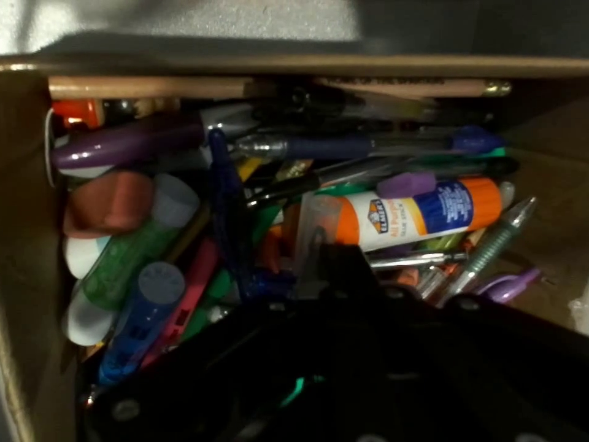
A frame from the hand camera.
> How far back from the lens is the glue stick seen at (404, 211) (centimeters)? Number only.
20.0
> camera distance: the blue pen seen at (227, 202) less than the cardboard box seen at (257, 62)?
no
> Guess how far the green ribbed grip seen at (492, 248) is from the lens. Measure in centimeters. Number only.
22.5
